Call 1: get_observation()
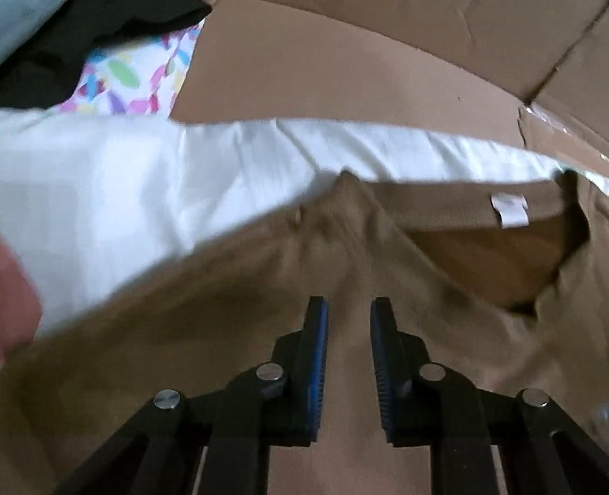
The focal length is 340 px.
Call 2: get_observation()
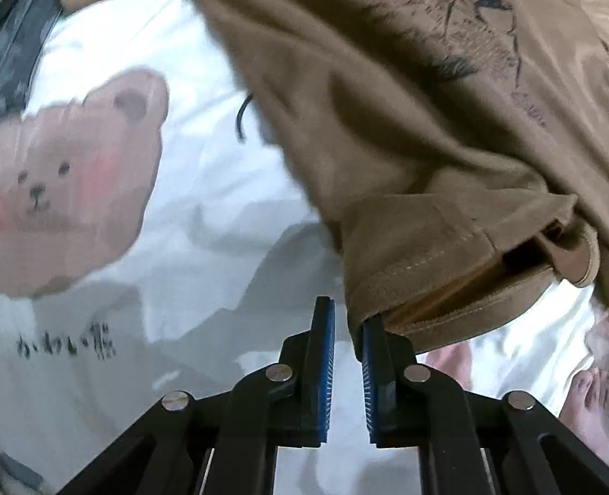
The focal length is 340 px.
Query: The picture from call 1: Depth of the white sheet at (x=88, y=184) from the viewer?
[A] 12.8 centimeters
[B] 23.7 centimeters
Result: A
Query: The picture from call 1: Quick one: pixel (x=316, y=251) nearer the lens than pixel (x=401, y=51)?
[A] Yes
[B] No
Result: A
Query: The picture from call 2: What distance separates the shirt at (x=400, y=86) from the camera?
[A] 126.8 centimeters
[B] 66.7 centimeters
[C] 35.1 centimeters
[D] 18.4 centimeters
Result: D
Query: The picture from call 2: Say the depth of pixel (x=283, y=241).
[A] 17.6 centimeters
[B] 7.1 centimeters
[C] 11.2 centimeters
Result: A
